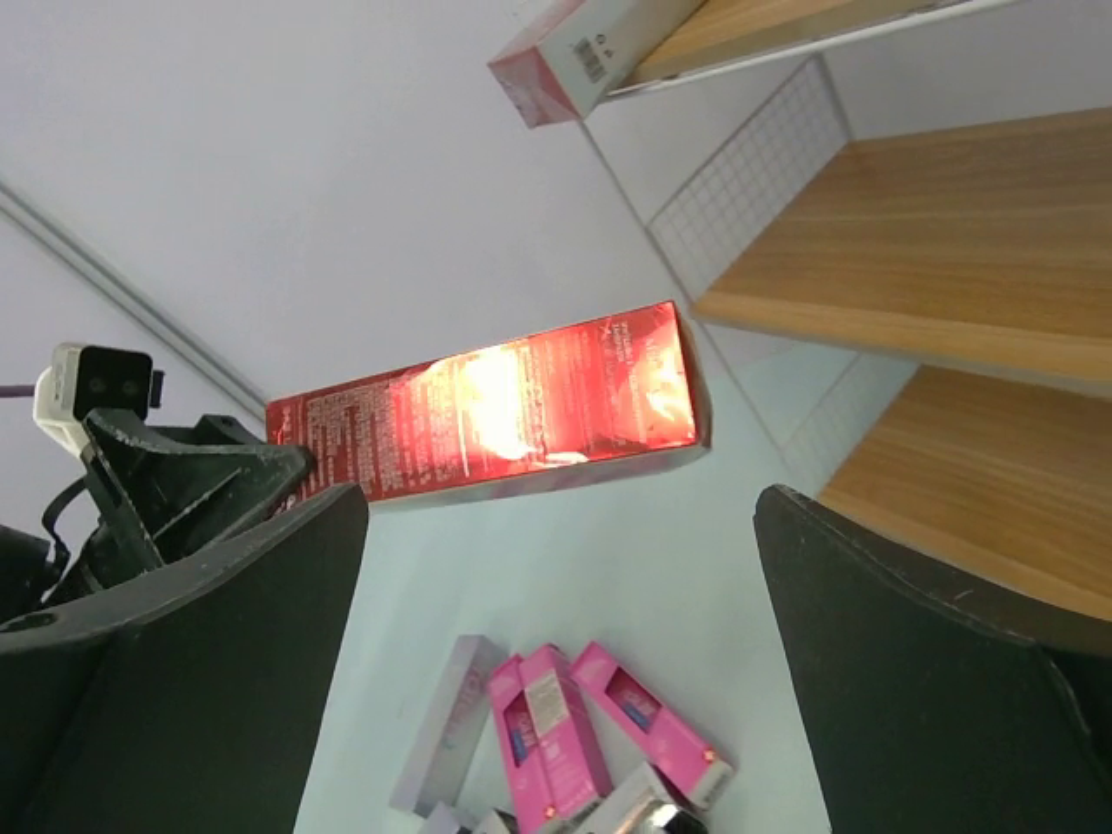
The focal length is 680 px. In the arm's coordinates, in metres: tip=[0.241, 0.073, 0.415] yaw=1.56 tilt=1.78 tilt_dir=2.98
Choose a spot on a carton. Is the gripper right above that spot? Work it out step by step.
Carton: pixel (504, 409)
Spot straight below the gripper: below the image
Error right in the image ≈ -0.051 m
Error up in the image ≈ 0.114 m
Image right, in the arm's axes = (cos(yaw), sin(yaw)) = (cos(1.56), sin(1.56)) = (0.011, 1.000)
Image up, in the arm's axes = (-sin(yaw), cos(yaw)) = (-1.000, 0.011)
Move = error right × image right + error up × image up = -0.051 × (0.011, 1.000) + 0.114 × (-1.000, 0.011) = (-0.115, -0.050) m
Target = tip + move = (0.241, 0.073) + (-0.115, -0.050) = (0.126, 0.023) m
Distance to move = √((-0.115)² + (-0.050)²) = 0.125 m
Lined up (within 0.02 m)? 0.125 ≥ 0.02, so no
